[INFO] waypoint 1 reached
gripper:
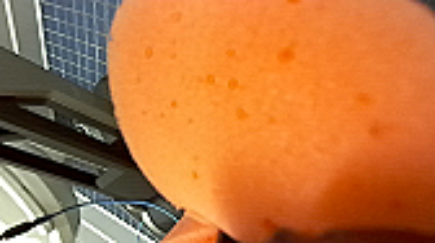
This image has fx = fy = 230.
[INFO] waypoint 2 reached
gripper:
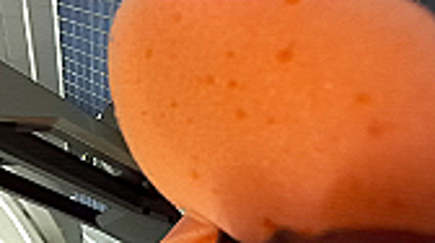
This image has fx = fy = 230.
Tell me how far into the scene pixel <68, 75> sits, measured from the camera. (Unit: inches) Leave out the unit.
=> 37.7
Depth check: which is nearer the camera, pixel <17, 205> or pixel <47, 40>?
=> pixel <17, 205>
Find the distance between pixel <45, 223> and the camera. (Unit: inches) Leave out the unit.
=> 20.2
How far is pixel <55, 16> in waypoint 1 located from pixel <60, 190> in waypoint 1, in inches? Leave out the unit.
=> 26.4
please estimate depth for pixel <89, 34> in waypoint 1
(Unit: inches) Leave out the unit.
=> 32.2
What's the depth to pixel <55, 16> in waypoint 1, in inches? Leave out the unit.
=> 33.8
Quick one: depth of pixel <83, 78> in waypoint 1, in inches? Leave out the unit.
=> 36.0
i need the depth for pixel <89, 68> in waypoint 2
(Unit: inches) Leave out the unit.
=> 34.6
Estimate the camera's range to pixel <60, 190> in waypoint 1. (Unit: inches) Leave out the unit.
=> 23.6
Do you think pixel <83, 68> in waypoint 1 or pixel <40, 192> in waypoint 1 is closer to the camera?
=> pixel <40, 192> in waypoint 1
